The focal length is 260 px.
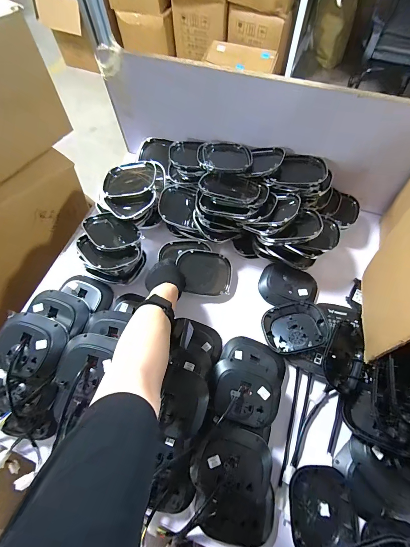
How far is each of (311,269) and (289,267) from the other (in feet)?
0.202

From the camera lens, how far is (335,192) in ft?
2.245

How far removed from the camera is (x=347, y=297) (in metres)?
0.649

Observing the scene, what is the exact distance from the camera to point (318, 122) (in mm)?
784

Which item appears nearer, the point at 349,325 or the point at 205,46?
the point at 349,325

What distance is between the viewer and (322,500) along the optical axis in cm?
48.6

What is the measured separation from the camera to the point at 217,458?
1.523 feet

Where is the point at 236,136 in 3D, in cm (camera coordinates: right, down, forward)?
(10.4, -44.8, 85.8)

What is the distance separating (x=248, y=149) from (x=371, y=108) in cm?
34.2

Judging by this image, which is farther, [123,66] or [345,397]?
[123,66]

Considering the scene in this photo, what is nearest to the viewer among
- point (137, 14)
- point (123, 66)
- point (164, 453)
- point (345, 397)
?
point (164, 453)

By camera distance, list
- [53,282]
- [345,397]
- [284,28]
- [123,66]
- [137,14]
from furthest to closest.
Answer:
[137,14]
[284,28]
[53,282]
[123,66]
[345,397]

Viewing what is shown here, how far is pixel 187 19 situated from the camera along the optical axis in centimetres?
191.3

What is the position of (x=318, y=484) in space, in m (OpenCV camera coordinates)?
(0.212, 0.393, 0.488)

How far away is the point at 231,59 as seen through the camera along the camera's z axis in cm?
189.6

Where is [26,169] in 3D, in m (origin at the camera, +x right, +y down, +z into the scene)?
(-0.497, -0.290, 0.731)

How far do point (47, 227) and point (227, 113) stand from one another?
0.662 m

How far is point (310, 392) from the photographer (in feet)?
1.848

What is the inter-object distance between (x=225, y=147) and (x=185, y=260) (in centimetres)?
32.5

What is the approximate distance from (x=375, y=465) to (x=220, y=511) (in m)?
0.293

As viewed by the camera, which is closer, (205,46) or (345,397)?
(345,397)

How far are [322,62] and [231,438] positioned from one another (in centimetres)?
275.3

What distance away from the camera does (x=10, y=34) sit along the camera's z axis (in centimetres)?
59.5
